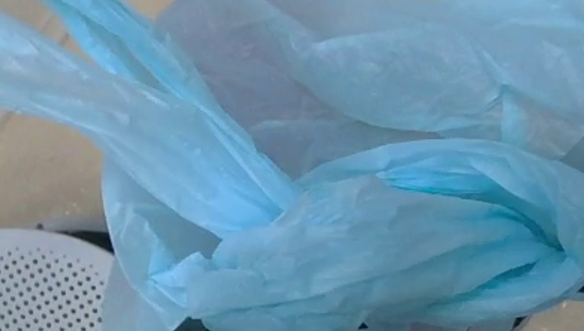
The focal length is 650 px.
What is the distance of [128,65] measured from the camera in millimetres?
144

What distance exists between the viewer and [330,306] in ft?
0.39

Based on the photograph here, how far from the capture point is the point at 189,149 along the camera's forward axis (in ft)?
0.45

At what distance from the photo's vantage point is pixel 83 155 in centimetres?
34.9

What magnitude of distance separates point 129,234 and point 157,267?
11mm

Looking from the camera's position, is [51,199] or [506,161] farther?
[51,199]

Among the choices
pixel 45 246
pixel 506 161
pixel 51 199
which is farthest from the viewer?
pixel 51 199

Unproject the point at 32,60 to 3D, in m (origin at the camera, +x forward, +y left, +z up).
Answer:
(0.127, 0.051, 0.020)

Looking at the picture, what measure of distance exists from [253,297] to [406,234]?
0.03m

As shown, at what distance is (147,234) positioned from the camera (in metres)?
0.15

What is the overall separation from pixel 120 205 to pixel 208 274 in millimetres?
38

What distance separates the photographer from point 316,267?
0.389 feet

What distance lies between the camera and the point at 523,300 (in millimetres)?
128

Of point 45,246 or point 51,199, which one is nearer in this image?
point 45,246

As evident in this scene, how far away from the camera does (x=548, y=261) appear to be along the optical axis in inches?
5.17

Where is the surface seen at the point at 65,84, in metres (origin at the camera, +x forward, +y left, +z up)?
(0.130, 0.045, 0.016)

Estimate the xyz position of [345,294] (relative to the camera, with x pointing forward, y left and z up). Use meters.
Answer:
(0.119, -0.010, -0.024)

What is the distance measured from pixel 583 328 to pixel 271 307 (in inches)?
9.85

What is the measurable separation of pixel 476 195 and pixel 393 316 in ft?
0.11

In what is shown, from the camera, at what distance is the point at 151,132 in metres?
0.14

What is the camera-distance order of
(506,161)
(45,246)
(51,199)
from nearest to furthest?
(506,161), (45,246), (51,199)
